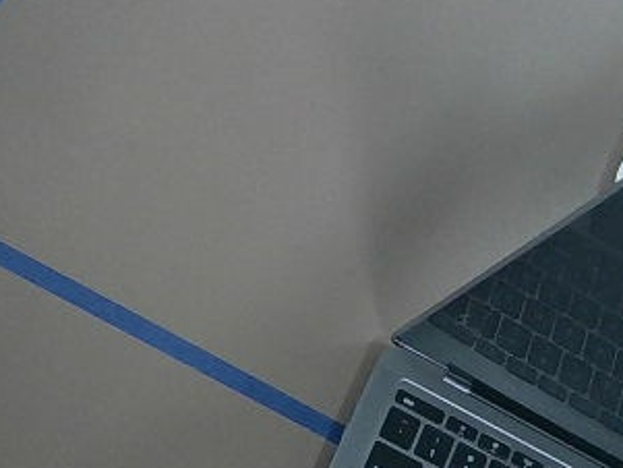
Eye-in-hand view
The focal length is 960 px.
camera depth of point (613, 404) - 44 cm
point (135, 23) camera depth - 49 cm
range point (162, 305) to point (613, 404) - 22 cm
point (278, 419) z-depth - 46 cm
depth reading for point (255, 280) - 47 cm
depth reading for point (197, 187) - 48 cm
